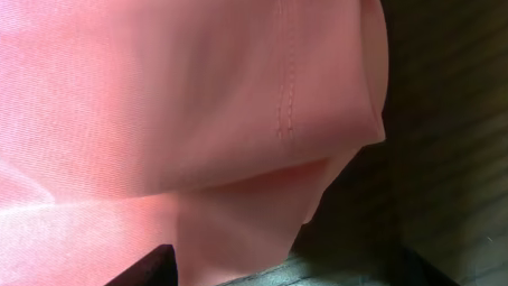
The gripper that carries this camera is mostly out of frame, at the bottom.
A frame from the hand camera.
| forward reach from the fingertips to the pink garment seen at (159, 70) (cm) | 2.2 |
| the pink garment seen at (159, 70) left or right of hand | left |
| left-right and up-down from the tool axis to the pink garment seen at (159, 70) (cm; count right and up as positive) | -3.3, 4.9 |
